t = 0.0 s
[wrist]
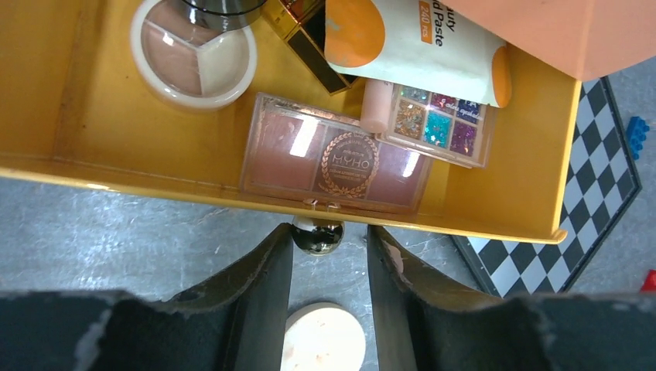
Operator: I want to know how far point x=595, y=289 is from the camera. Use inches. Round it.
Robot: 19 inches.
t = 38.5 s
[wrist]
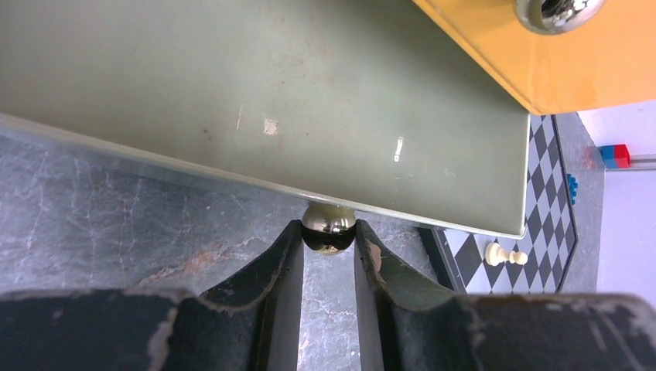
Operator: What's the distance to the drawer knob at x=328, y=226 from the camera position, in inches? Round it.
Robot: 5 inches.
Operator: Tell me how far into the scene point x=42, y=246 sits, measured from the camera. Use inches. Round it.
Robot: 5 inches.
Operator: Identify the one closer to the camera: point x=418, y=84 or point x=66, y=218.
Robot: Point x=66, y=218.
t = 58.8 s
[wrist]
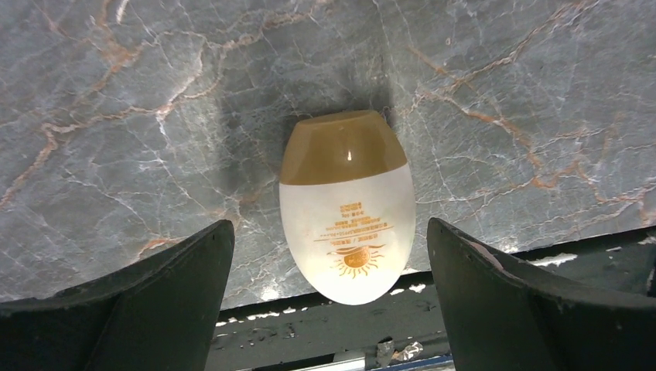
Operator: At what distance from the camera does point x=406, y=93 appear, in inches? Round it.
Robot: 6 inches.
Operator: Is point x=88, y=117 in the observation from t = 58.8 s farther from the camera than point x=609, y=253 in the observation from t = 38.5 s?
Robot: No.
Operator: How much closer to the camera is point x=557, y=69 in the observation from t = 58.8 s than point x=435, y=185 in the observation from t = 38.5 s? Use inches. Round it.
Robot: 2 inches.
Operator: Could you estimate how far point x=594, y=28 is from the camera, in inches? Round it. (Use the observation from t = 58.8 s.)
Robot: 6 inches.
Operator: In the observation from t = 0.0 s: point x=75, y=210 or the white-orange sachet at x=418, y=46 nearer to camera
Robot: The white-orange sachet at x=418, y=46.
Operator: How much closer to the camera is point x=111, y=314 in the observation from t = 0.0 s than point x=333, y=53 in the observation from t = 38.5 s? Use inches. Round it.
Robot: 6 inches.
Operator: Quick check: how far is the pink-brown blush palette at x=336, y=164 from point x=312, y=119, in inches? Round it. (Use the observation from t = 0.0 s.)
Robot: 1 inch.
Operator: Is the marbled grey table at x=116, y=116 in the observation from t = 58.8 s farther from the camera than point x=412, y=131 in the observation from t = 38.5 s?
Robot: No.
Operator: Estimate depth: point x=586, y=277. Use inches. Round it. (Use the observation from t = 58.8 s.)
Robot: 8 inches.
